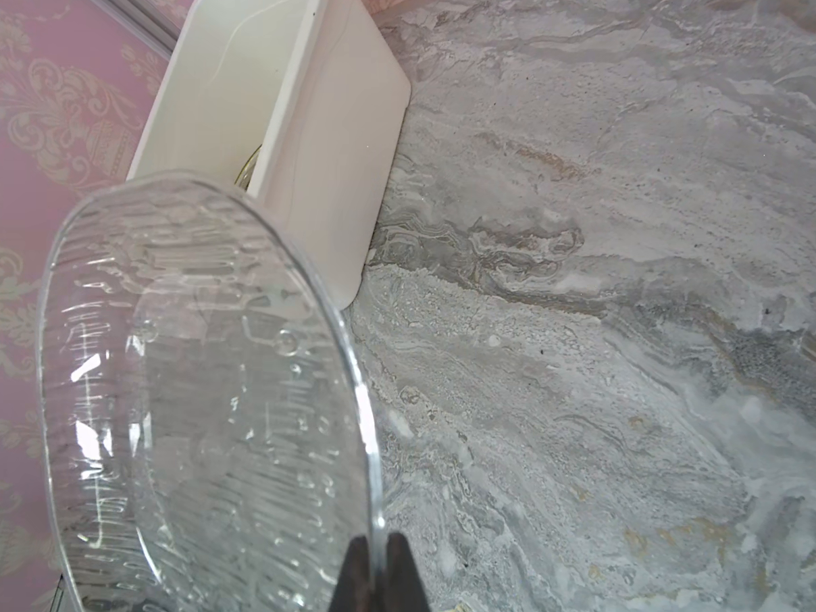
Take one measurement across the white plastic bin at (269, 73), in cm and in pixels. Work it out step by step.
Actual span: about 26.8 cm
Opposite edges: (173, 52), (397, 137)
Span in pixels = sqrt((397 - 173)^2 + (137 - 52)^2) = 240 px
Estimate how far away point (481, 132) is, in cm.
46.8
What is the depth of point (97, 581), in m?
0.144
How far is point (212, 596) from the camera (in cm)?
12.6
